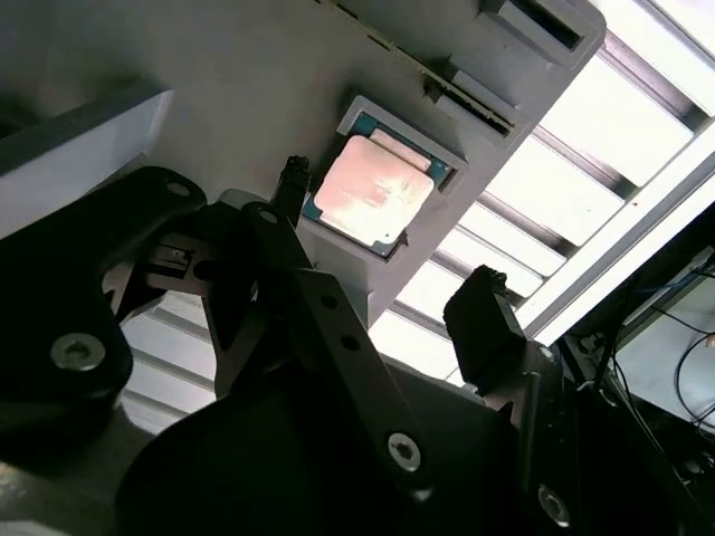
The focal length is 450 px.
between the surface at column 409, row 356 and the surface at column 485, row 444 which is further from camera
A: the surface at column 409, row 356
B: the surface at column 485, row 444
A: the surface at column 409, row 356

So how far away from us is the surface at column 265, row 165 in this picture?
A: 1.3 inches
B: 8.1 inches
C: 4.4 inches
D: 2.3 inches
B: 8.1 inches

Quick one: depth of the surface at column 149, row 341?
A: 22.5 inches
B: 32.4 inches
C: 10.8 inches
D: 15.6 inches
C: 10.8 inches

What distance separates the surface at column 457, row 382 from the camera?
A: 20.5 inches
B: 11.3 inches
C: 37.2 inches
B: 11.3 inches

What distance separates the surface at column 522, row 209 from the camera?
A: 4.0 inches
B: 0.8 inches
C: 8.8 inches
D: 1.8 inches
C: 8.8 inches

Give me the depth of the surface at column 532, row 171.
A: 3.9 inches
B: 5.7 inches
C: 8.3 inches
C: 8.3 inches

